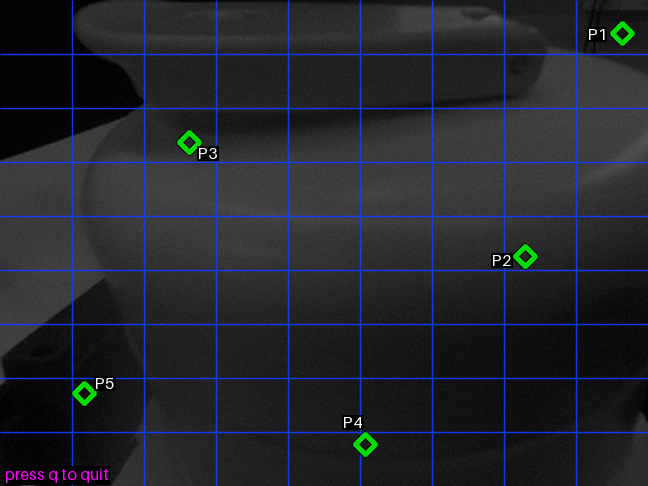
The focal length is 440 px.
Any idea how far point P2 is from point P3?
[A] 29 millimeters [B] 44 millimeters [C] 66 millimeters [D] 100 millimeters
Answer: B
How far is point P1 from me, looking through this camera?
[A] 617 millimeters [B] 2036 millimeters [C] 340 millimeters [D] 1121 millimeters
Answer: D
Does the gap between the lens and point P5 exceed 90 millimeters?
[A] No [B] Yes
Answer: A
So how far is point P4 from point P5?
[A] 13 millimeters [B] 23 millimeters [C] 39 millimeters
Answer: C
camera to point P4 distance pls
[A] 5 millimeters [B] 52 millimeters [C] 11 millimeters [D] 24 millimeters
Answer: B
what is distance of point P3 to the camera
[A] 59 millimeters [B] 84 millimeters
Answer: A
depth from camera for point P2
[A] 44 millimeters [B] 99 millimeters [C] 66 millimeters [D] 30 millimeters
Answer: A
